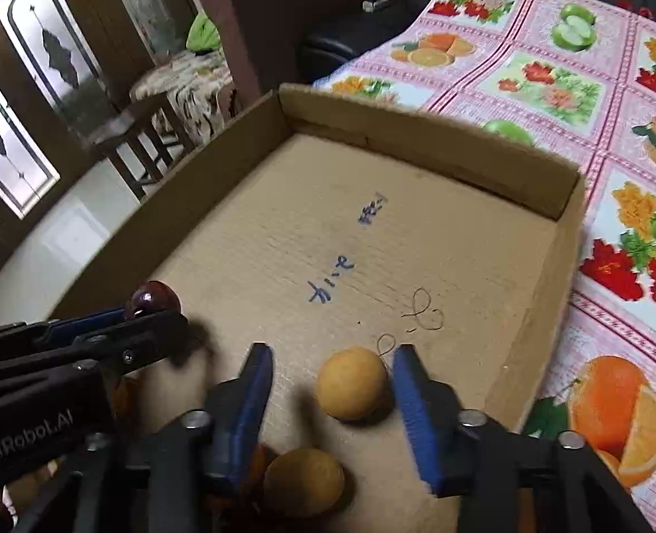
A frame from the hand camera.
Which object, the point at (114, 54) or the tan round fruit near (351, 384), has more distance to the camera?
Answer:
the point at (114, 54)
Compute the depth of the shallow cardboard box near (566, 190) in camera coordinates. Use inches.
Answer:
5.5 in
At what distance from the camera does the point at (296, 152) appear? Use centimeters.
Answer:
22.9 cm
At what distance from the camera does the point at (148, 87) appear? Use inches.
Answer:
70.0 in
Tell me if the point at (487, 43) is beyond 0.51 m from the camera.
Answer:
no
